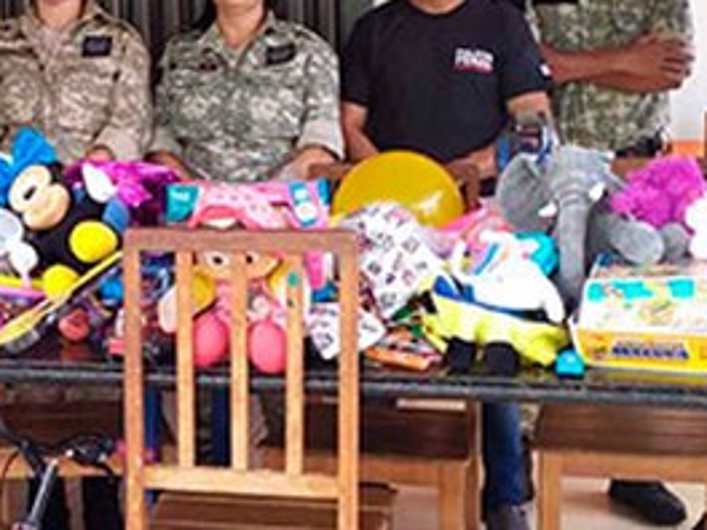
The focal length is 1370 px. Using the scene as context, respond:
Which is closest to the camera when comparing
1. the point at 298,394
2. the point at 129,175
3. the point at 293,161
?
the point at 298,394

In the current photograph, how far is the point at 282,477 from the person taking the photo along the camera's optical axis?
1966mm

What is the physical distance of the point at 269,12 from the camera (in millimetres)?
3339

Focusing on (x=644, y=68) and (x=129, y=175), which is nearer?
(x=129, y=175)

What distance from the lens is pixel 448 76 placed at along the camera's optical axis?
3.39 m

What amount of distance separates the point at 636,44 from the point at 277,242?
210cm

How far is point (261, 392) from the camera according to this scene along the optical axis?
6.77ft

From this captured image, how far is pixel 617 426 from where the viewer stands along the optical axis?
276 cm

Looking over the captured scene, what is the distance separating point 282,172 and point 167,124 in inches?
13.2

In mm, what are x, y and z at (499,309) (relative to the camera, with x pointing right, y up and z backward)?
(220, -67, -2085)

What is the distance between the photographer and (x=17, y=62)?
10.7ft

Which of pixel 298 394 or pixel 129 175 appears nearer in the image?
pixel 298 394

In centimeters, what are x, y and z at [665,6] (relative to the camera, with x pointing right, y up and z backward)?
(84, 69, -370)

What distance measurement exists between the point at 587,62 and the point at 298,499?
190 centimetres

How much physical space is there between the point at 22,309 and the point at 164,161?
102cm

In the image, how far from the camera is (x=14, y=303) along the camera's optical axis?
7.39 ft

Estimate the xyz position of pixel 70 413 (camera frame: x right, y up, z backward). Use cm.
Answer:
(-59, -31, -282)

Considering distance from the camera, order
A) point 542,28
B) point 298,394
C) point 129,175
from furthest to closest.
point 542,28, point 129,175, point 298,394

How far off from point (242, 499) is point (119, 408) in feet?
2.21

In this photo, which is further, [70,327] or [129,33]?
[129,33]

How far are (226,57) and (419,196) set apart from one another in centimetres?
97

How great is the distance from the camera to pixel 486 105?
3.39m

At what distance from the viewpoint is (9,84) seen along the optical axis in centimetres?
327
